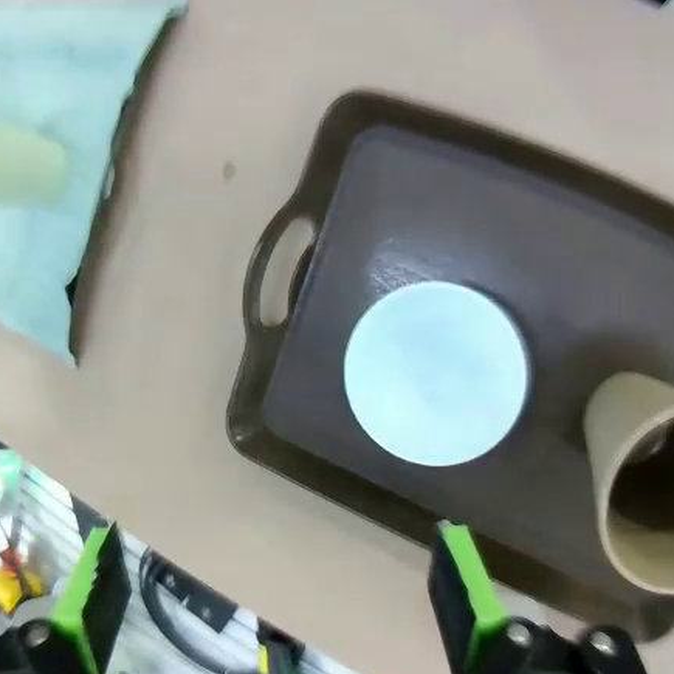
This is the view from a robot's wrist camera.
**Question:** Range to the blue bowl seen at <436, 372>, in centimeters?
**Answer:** 33.2 centimeters

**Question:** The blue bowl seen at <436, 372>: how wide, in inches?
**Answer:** 4.5 inches

